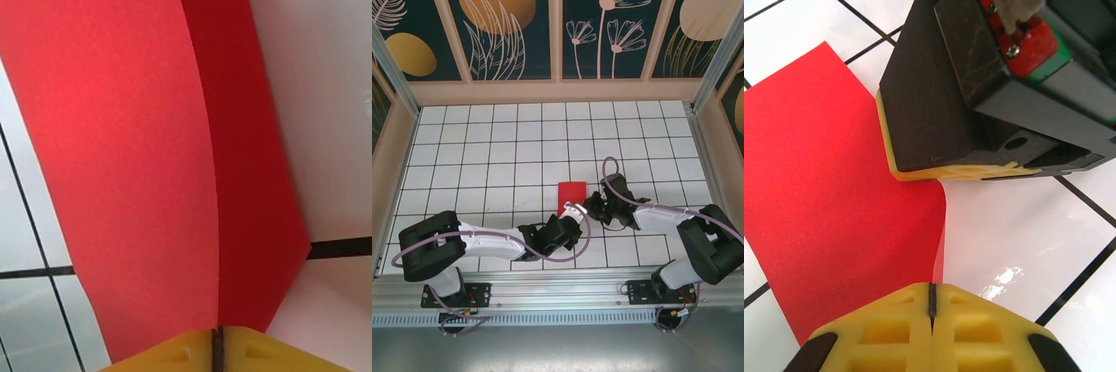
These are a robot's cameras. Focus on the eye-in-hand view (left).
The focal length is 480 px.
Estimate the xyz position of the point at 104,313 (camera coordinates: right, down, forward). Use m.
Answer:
(-0.028, 0.045, 0.168)

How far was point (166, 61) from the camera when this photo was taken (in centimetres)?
10.5

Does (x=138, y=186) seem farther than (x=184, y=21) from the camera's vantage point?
Yes

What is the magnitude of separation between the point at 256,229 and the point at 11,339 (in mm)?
225

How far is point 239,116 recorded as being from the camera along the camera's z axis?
98 mm

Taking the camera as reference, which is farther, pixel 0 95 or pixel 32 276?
pixel 32 276

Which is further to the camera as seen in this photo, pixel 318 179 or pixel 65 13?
pixel 65 13

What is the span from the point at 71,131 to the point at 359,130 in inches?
3.70

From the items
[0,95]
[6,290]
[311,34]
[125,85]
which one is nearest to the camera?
[311,34]

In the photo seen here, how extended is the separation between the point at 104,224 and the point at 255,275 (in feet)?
0.224

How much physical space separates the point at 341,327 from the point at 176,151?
0.055m

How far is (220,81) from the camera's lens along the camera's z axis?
9.7cm

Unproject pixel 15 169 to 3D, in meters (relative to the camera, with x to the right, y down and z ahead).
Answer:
(-0.074, -0.007, 0.209)

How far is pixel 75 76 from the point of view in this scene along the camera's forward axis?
14.1cm

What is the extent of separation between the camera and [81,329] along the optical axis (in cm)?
20.5

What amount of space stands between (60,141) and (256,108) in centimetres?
8.4

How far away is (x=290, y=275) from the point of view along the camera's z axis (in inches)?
4.13

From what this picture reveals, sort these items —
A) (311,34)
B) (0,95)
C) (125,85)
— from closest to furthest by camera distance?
(311,34) < (125,85) < (0,95)

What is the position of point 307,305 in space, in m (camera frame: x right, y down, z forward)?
(0.029, 0.028, 0.112)

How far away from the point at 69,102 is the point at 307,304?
0.302ft

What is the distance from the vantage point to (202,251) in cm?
11.0

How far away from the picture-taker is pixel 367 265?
9.7 cm

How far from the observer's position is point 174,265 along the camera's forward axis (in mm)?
124
